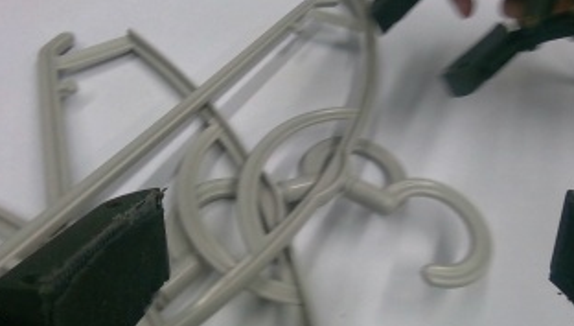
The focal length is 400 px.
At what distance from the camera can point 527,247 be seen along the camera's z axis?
22.5cm

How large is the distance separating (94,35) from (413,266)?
0.899ft

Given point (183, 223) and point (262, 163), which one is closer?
point (183, 223)

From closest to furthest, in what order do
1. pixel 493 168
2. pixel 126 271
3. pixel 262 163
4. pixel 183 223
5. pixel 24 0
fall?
1. pixel 126 271
2. pixel 183 223
3. pixel 262 163
4. pixel 493 168
5. pixel 24 0

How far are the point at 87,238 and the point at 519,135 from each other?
0.980ft

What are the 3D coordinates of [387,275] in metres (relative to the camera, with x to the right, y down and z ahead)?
(0.054, 0.060, 0.209)

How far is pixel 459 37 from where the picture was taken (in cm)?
35.1

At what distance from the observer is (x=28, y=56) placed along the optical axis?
0.948 feet

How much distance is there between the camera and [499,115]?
29.4 centimetres

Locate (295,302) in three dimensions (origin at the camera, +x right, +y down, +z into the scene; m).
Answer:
(0.004, 0.065, 0.184)

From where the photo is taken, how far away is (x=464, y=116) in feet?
0.953

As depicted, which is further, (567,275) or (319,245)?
(319,245)

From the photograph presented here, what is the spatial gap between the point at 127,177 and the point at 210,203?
0.050 metres

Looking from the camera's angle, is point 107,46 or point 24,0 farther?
point 24,0

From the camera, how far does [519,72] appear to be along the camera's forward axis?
1.076 feet

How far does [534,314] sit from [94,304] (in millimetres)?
220

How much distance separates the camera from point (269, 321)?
19.0 centimetres

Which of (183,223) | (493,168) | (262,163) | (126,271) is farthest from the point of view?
(493,168)

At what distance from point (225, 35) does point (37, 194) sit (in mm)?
175

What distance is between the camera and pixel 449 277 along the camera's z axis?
194mm

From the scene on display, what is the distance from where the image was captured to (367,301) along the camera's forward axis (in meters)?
0.199

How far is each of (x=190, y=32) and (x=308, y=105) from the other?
0.115m

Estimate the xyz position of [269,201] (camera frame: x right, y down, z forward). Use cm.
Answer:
(-0.9, 2.1, 21.7)
